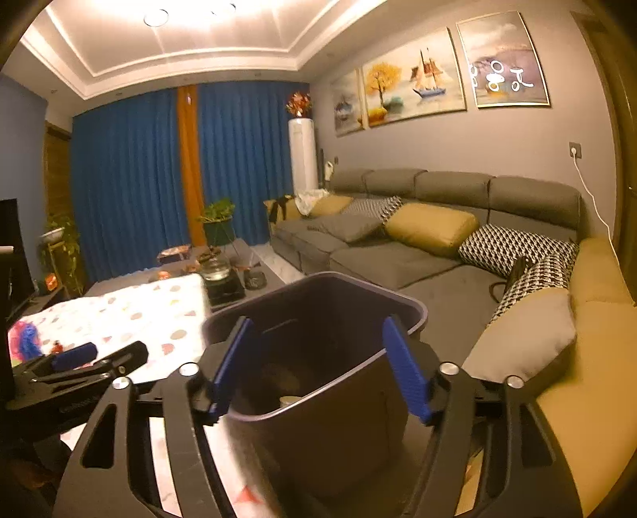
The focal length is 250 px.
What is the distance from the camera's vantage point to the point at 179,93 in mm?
2343

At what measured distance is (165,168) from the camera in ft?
8.385

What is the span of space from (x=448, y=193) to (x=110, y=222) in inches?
145.32

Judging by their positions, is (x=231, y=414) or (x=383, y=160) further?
(x=383, y=160)

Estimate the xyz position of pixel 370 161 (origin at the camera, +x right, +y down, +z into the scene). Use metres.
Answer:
(0.574, -1.061, 2.445)

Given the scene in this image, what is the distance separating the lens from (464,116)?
133.5 centimetres

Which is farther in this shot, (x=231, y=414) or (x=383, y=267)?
(x=383, y=267)

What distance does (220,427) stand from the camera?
0.645 ft

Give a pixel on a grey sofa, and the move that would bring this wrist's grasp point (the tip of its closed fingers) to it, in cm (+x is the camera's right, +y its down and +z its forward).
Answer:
[398, 264], offset (43.5, -1.6, 114.7)

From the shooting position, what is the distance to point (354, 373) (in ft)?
0.597

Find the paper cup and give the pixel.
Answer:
[288,401]

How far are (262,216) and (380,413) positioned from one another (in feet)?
10.826

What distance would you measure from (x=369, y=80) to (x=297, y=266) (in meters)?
2.093

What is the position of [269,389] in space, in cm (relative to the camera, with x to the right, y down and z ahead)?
(-7.9, 21.4, 36.4)

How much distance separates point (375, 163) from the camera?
94.32 inches

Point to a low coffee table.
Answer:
(270, 284)

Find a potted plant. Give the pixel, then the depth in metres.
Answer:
[217,215], 1.384 metres

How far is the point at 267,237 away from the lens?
332.7cm

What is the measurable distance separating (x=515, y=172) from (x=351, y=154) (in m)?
1.934

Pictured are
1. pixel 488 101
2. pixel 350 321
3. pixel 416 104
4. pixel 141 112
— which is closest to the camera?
pixel 350 321

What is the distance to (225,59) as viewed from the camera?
215.0cm
